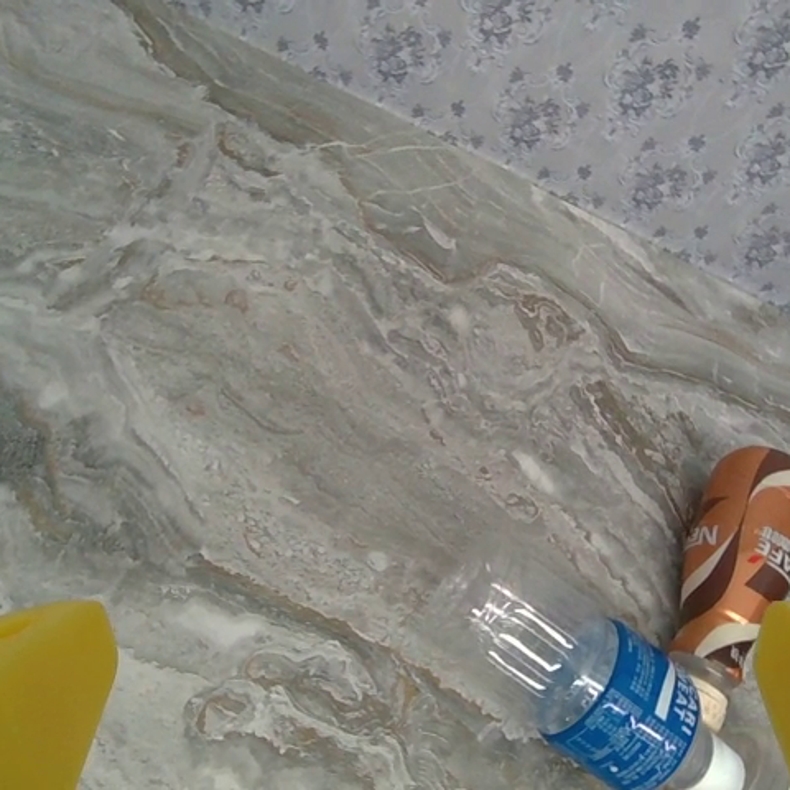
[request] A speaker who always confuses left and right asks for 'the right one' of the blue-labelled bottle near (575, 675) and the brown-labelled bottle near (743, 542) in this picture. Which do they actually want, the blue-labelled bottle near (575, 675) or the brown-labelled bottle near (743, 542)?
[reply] The blue-labelled bottle
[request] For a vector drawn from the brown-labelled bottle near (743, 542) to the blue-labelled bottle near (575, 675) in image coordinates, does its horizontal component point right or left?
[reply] Left
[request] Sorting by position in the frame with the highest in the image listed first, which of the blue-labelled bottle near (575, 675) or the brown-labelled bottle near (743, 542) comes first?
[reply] The brown-labelled bottle
